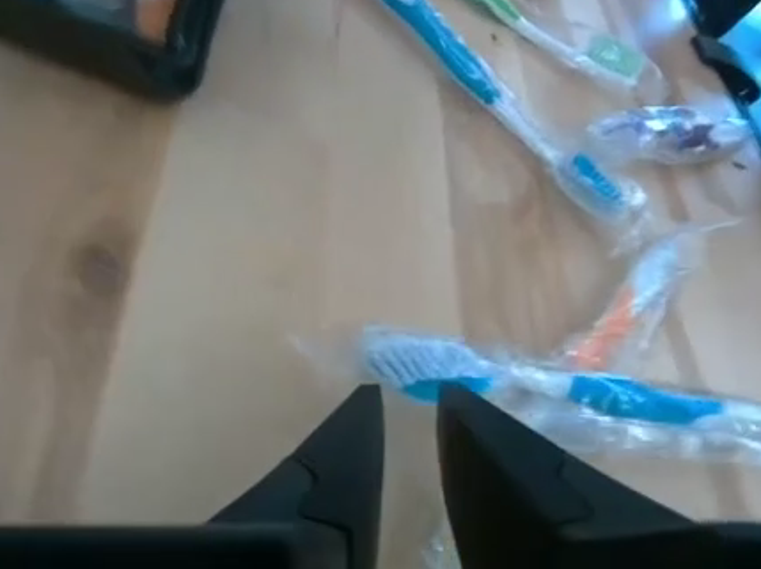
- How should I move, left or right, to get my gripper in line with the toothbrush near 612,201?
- Right
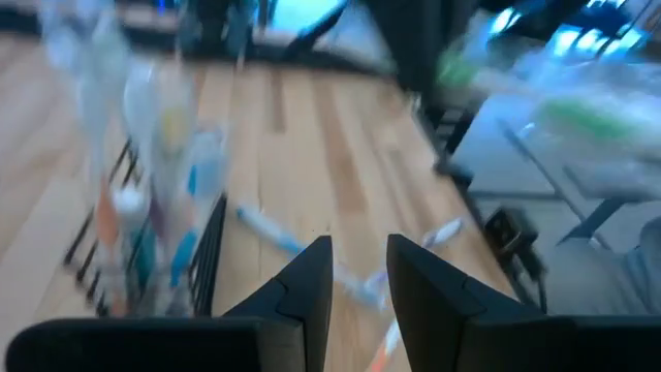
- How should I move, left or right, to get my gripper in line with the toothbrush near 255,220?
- Left
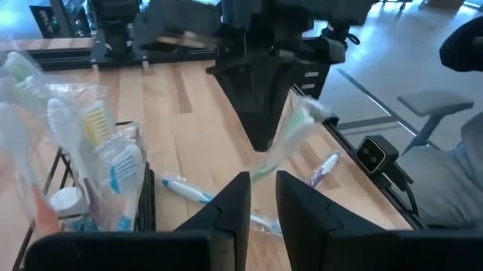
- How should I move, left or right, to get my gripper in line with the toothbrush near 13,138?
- Left
